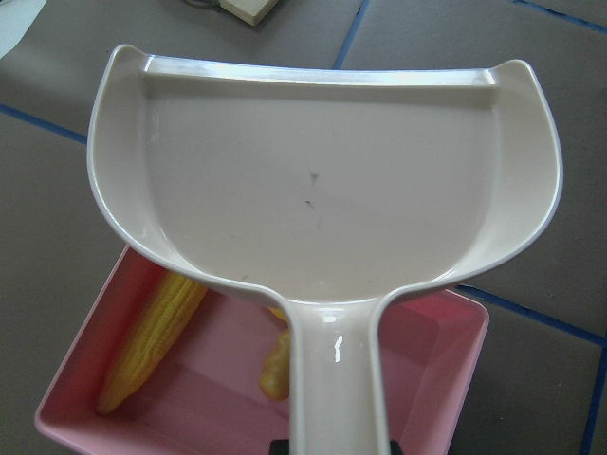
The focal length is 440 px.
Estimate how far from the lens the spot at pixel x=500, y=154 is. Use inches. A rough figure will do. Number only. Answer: 9
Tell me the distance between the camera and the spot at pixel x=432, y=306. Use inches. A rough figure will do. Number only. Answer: 17
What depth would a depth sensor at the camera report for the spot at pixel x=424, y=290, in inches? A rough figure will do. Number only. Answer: 6
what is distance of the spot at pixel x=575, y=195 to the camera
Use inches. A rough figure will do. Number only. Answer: 20
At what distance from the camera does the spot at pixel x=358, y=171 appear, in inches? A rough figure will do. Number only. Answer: 9
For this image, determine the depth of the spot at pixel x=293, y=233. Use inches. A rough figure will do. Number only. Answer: 9
